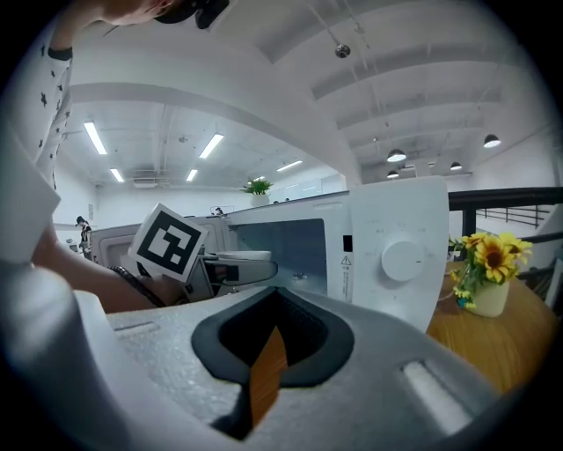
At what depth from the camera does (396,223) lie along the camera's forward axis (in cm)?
10.0

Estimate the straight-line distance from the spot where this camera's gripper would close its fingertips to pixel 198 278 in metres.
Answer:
0.084

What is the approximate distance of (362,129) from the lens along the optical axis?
3.166 meters

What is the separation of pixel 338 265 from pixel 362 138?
5.187 m

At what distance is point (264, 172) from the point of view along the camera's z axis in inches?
206.79

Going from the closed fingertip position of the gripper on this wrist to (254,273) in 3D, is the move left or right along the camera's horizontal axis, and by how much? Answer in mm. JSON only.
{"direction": "left", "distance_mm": 27}

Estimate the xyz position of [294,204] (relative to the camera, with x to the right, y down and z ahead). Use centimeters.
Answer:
(2.2, -3.0, 21.2)

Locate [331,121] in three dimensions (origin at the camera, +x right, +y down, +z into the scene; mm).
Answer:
(1381, -2785, 2961)

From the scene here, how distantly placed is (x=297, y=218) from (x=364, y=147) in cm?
538.6

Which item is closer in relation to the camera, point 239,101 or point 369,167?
point 239,101

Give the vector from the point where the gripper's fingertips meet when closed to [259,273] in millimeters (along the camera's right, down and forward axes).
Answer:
(-20, 14, 63)

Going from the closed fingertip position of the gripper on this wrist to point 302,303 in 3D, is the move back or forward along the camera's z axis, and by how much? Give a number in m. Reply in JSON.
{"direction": "back", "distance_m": 0.028}

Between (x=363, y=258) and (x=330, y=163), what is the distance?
3.496 m

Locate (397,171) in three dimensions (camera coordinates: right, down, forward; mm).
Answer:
(4656, -2082, 4090)

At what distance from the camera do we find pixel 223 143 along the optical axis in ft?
11.017

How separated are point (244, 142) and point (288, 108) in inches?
86.59

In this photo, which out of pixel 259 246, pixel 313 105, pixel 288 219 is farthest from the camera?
pixel 313 105

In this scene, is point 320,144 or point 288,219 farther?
point 320,144

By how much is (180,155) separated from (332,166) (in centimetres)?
462.5

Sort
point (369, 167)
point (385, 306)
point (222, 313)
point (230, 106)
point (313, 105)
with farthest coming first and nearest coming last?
point (369, 167) > point (313, 105) > point (230, 106) > point (385, 306) > point (222, 313)

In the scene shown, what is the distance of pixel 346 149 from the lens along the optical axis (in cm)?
373.1

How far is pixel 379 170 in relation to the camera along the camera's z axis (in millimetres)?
4544

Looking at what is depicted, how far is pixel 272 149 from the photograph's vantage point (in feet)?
13.036

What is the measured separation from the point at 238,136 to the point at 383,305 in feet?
13.634

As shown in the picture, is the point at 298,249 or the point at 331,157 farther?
the point at 331,157

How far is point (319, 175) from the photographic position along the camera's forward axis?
4.767 metres

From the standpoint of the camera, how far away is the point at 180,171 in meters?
4.260
